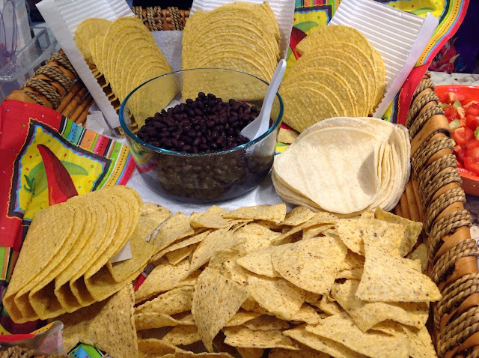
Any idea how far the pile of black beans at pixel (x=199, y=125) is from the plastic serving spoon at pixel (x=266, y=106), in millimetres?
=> Roughly 92 mm
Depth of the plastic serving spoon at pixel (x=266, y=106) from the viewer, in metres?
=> Roughly 0.873 m
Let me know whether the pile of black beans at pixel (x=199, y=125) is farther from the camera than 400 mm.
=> Yes
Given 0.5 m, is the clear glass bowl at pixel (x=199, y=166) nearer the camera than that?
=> No
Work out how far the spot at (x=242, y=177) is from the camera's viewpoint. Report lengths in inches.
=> Roughly 34.8 in
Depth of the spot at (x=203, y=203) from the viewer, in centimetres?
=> Roughly 91.1 cm
